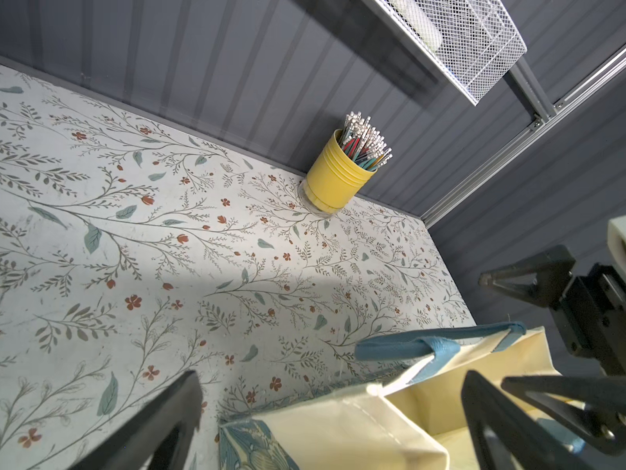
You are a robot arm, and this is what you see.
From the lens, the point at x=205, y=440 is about 0.283 m away.
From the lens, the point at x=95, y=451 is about 0.066 m away.
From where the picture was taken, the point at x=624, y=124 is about 0.577 m away.
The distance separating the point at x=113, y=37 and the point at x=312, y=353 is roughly 0.554 m.
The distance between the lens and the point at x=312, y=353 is 0.405 m.
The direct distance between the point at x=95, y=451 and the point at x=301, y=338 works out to 0.359 m.
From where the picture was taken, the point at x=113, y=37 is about 0.432 m away.
